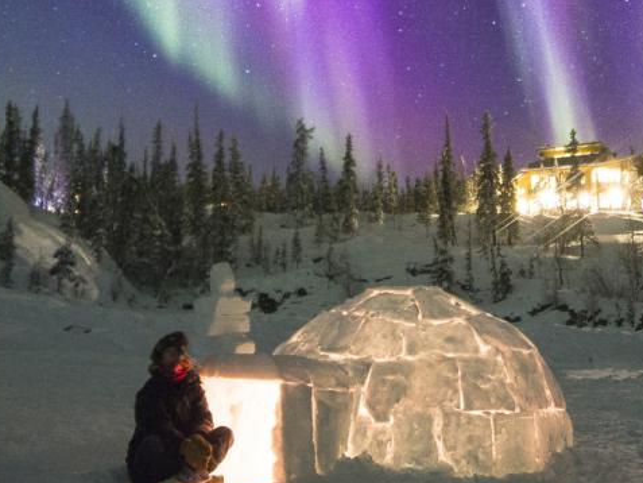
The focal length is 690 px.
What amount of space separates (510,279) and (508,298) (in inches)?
201

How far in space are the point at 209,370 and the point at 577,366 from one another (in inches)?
674

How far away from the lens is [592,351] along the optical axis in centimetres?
2557

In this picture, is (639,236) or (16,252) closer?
(16,252)

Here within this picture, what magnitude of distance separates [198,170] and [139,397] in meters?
67.5

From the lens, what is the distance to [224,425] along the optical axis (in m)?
6.97

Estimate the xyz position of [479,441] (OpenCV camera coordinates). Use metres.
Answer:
(1.77, 2.16, 7.49)

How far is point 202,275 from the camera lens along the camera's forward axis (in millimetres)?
63981

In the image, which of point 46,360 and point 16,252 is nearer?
point 46,360

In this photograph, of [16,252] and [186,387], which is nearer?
[186,387]

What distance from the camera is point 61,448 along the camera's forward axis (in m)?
9.11

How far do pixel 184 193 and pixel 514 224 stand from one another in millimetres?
33580

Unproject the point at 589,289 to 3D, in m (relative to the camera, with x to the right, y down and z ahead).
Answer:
(18.96, 3.30, 46.70)

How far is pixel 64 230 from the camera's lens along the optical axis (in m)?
60.6

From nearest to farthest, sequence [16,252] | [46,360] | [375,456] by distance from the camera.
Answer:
1. [375,456]
2. [46,360]
3. [16,252]

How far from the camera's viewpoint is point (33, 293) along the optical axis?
44.0m

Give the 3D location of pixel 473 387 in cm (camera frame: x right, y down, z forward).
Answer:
(177, 164, 775)

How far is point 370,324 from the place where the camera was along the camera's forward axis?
27.9 ft

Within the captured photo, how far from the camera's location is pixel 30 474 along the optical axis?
24.5 ft

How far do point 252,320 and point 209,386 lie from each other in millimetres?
31143

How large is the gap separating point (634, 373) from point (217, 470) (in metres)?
15.2

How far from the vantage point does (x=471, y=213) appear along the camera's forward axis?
7495 cm

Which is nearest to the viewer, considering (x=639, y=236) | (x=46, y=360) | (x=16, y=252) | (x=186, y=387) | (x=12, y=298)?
(x=186, y=387)
